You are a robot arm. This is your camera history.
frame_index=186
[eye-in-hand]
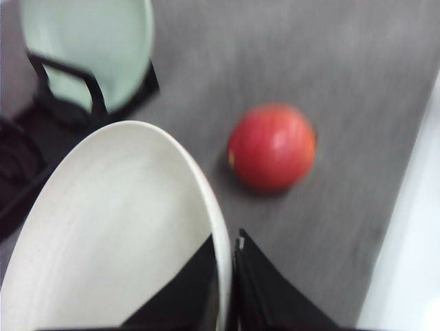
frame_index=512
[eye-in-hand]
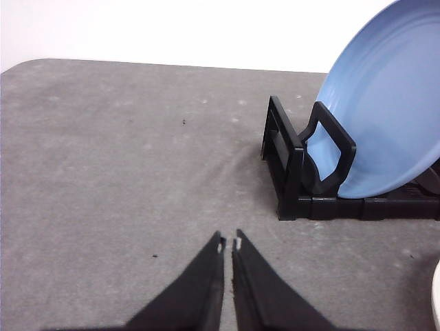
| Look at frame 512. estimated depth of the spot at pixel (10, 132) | 40.4 centimetres |
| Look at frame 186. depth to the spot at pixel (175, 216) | 16.6 centimetres |
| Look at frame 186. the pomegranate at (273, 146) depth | 26.6 centimetres |
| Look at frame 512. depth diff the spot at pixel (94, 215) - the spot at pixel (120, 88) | -27.0 centimetres |
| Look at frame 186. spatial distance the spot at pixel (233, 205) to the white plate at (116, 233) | 14.1 centimetres |
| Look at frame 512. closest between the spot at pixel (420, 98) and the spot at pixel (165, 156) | The spot at pixel (420, 98) |
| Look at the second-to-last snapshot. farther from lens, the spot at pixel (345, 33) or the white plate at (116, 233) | The spot at pixel (345, 33) |
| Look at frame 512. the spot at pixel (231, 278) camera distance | 11.2 centimetres |
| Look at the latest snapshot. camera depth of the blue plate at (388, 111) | 30.7 centimetres |
